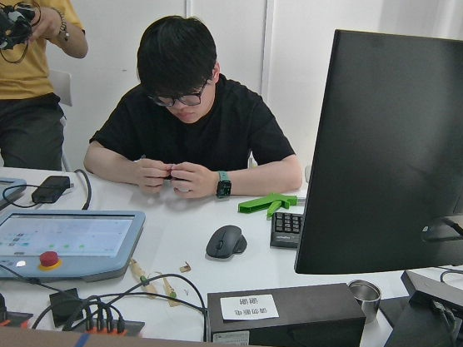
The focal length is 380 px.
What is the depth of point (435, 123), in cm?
45.2
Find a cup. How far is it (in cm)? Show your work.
Position in the image: (367, 294)
Edge pixels: (360, 280), (376, 314)
Apparent size = √((376 − 360)² + (314 − 280)²) = 38 px
Physical size ≈ 6.4 cm
Distance = focal length × physical size ÷ apparent size = 380 × 6.4 ÷ 38 = 64.0 cm
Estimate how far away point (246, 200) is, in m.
1.020
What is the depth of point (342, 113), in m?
0.421
